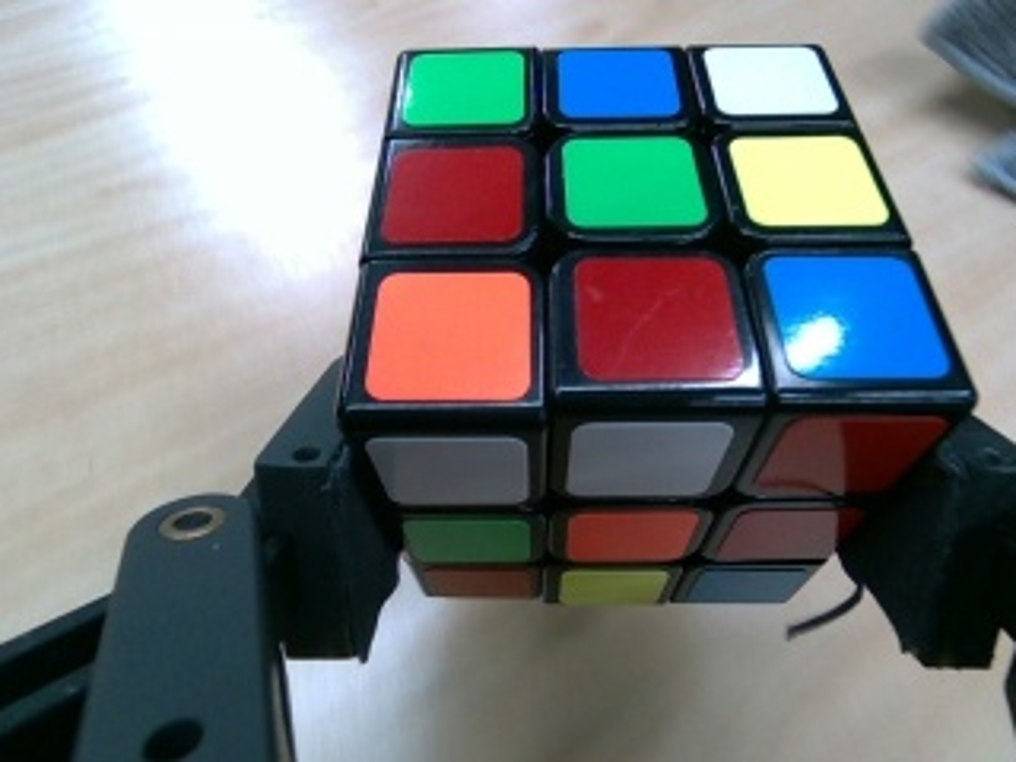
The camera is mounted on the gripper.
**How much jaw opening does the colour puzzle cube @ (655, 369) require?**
It measures about 6.1 cm.

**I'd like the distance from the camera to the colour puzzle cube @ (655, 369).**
Around 6.8 cm.

